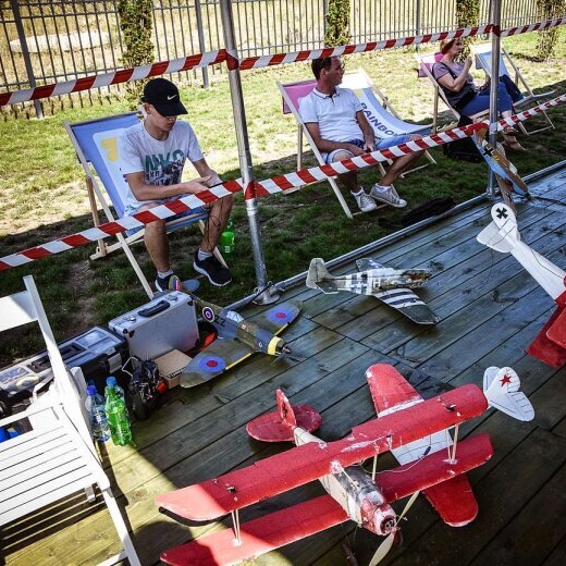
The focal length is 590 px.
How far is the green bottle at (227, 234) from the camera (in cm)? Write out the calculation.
Endpoints: (229, 218), (225, 255)
True size ~ 31.9 cm
Apparent size = sqrt((229 - 225)**2 + (255 - 218)**2) = 37 px
Depth = focal length * true size / apparent size = 590 * 31.9 / 37 = 508.7 cm
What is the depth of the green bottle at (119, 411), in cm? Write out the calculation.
Endpoints: (108, 377), (124, 446)
True size ~ 34.6 cm
Apparent size = sqrt((124 - 108)**2 + (446 - 377)**2) = 71 px
Depth = focal length * true size / apparent size = 590 * 34.6 / 71 = 287.5 cm
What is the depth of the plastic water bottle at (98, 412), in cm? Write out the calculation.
Endpoints: (90, 382), (103, 442)
True size ~ 30.6 cm
Apparent size = sqrt((103 - 90)**2 + (442 - 382)**2) = 61 px
Depth = focal length * true size / apparent size = 590 * 30.6 / 61 = 296.0 cm
